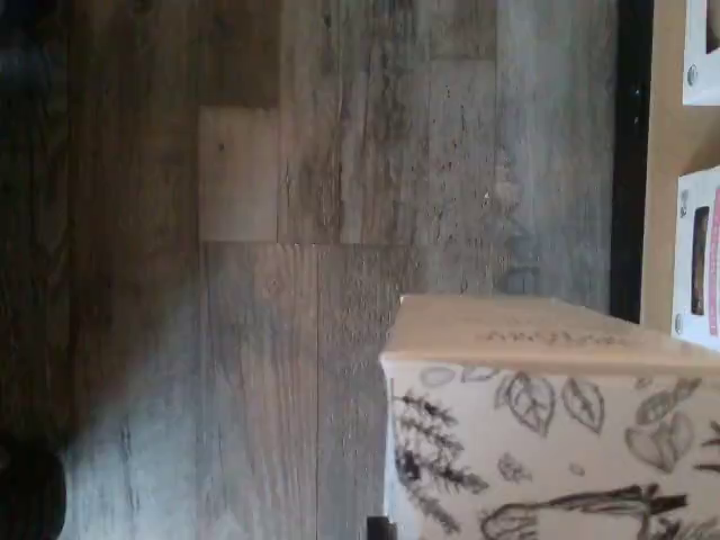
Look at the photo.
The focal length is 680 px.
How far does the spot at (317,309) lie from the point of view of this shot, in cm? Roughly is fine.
About 55cm
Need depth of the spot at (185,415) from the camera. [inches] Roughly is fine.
About 22in
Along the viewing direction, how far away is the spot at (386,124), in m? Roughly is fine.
About 0.55m
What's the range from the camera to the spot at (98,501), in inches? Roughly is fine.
About 22in
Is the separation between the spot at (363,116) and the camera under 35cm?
No
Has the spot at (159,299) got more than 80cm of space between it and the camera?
No
